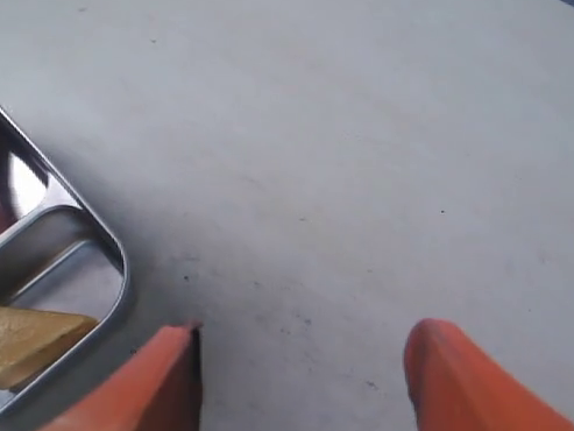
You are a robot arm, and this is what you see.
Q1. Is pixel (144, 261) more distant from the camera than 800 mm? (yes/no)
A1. No.

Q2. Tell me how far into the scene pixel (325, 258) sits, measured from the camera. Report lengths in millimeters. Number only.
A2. 402

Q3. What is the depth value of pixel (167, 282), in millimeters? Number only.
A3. 399

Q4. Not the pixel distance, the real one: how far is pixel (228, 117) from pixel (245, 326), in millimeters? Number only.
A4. 158

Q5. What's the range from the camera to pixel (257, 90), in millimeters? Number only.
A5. 445

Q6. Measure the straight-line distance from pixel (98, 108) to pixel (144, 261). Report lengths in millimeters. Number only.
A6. 126

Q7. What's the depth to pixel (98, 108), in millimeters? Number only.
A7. 442

